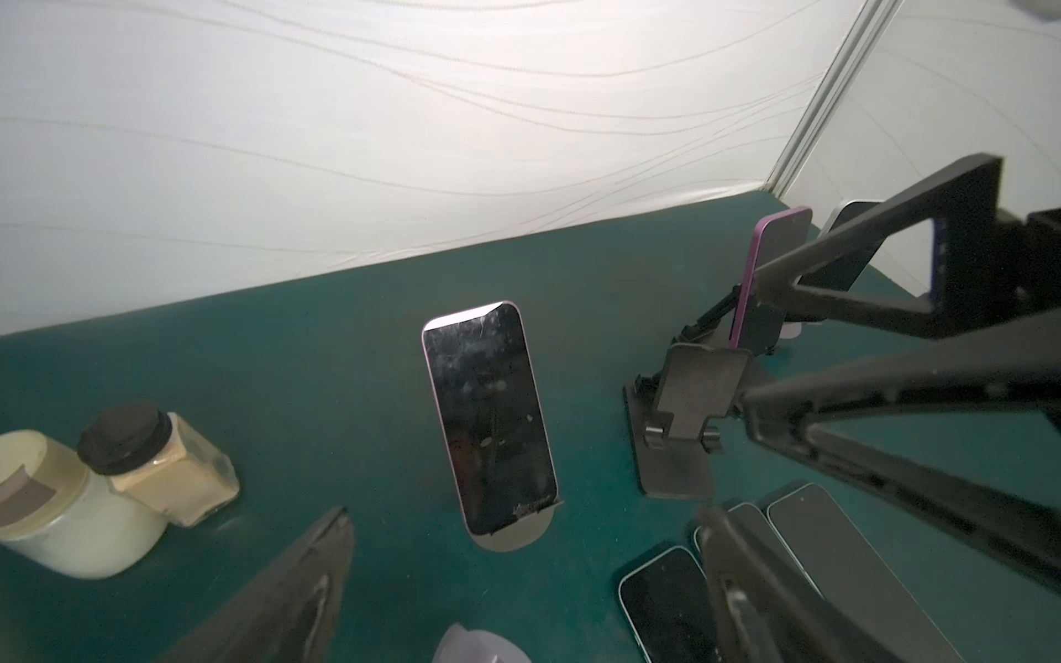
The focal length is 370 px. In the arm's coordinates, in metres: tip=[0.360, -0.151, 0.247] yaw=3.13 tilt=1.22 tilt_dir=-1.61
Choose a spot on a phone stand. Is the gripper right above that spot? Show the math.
Phone stand: at (520, 536)
Spot straight below the gripper: (500, 637)
Error right in the image ≈ 0.014 m
Error up in the image ≈ 0.061 m
Image right, in the arm's axes = (cos(yaw), sin(yaw)) = (cos(3.13), sin(3.13)) = (-1.000, 0.012)
Image up, in the arm's axes = (-sin(yaw), cos(yaw)) = (-0.012, -1.000)
Move = error right × image right + error up × image up = 0.014 × (-1.000, 0.012) + 0.061 × (-0.012, -1.000) = (-0.015, -0.061) m
New position = tip + move = (0.360, -0.151) + (-0.015, -0.061) = (0.345, -0.212) m
Distance to move = √((-0.015)² + (-0.061)²) = 0.063 m
Lined up (within 0.02 m)? 0.063 ≥ 0.02, so no
